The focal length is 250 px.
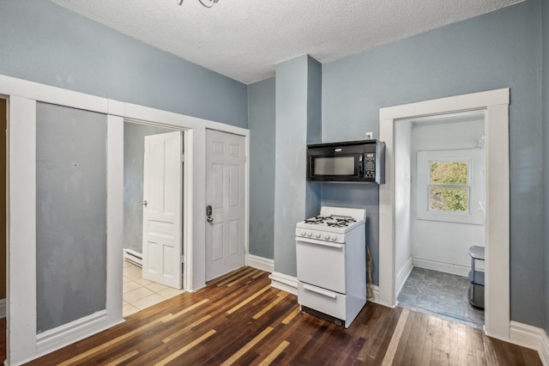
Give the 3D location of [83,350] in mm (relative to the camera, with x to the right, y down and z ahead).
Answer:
(-1540, 1353, 2045)

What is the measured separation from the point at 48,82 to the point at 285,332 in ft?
9.53

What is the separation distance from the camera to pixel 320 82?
10.6 feet

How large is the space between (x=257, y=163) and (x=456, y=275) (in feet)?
11.4

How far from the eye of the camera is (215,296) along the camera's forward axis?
2.98 metres

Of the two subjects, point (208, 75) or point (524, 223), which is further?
point (208, 75)

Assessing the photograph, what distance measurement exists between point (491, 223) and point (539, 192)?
0.41 meters

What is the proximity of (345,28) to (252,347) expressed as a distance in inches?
119

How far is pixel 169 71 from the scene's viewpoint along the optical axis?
9.48ft

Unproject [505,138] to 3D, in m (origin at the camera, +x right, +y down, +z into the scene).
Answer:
(1.95, -0.37, 2.14)

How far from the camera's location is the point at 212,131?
3367mm

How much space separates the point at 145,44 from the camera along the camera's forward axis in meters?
2.68

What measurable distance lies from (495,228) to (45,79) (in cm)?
393

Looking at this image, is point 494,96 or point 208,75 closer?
point 494,96

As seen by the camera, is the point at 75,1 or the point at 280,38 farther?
the point at 280,38

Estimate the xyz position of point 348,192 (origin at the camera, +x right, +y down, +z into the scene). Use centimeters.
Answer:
(89, 11, 305)

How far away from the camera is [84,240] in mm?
2234

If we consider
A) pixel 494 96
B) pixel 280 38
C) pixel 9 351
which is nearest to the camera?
pixel 9 351

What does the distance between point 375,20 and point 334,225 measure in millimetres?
1958

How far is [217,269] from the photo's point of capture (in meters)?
3.52

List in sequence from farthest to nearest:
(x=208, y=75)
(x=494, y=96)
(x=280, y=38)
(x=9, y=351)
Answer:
(x=208, y=75) > (x=280, y=38) > (x=494, y=96) > (x=9, y=351)

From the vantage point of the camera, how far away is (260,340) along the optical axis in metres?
2.19

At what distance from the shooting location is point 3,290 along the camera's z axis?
256cm
